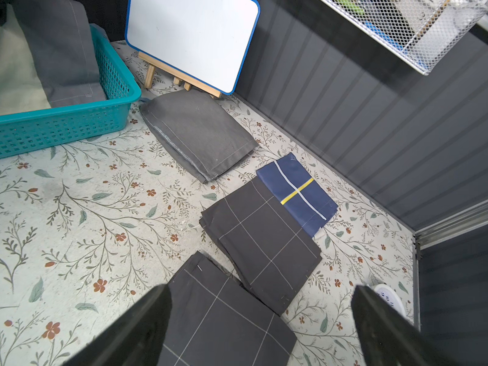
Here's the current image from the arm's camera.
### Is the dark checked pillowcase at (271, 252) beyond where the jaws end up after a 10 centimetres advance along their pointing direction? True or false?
True.

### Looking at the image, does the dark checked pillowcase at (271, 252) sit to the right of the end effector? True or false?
True.

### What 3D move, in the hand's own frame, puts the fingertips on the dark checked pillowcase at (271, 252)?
Right: 1.3 centimetres; down: 23.2 centimetres; forward: 26.0 centimetres.

